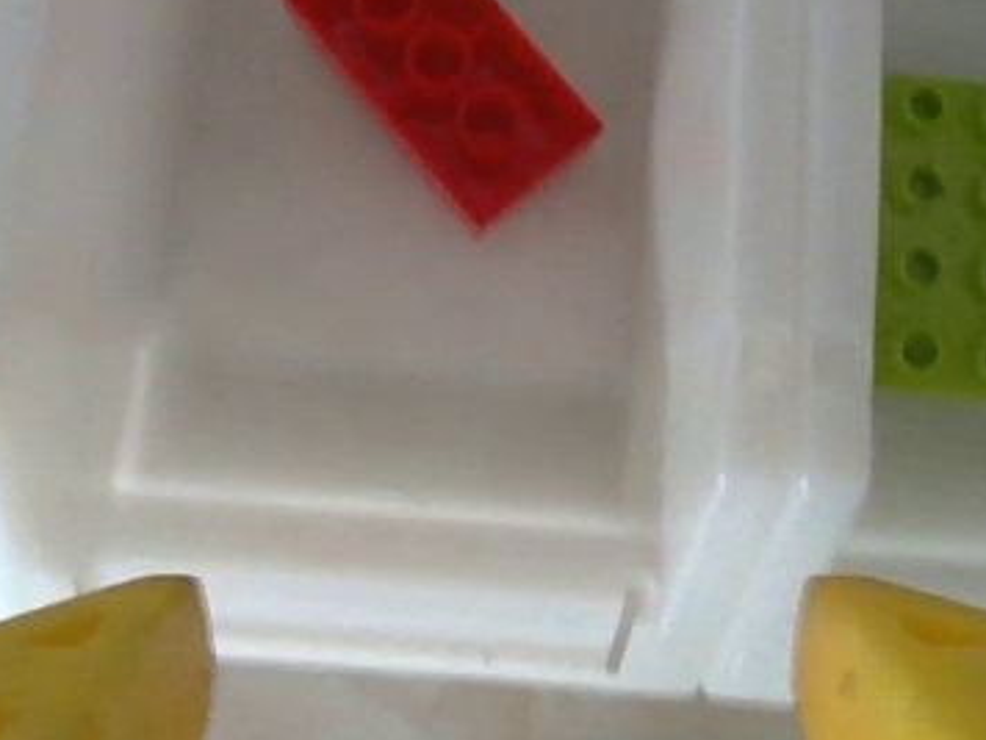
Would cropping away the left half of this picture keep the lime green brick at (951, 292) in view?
yes
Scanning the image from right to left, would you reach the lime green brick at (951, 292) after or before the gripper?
before
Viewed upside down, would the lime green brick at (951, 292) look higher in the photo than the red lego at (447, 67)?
yes
